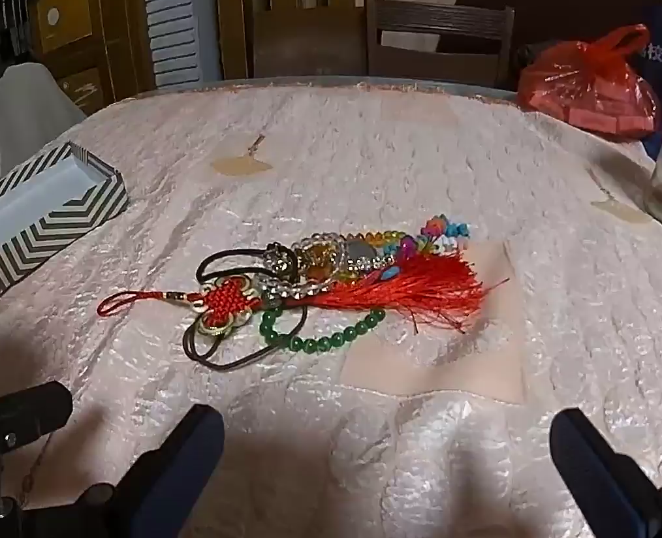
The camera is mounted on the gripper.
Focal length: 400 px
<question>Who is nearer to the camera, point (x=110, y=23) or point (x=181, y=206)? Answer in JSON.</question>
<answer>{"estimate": "point (x=181, y=206)"}</answer>
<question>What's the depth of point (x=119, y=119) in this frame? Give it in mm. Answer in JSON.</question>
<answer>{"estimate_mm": 617}</answer>
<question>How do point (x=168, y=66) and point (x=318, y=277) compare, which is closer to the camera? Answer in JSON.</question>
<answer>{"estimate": "point (x=318, y=277)"}</answer>
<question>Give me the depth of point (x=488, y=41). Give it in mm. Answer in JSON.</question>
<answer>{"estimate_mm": 910}</answer>
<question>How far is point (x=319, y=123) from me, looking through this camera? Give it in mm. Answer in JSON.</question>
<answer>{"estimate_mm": 483}</answer>
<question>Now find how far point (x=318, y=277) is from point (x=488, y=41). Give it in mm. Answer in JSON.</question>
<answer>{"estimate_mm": 1024}</answer>
